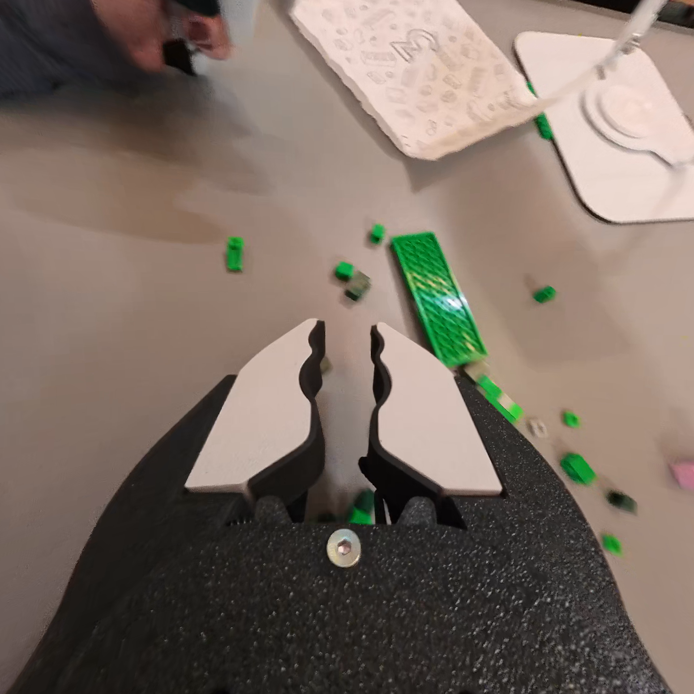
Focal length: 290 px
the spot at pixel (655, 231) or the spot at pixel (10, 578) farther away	the spot at pixel (655, 231)
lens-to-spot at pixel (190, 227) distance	7.3 inches
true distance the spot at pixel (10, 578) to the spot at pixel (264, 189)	9.4 inches
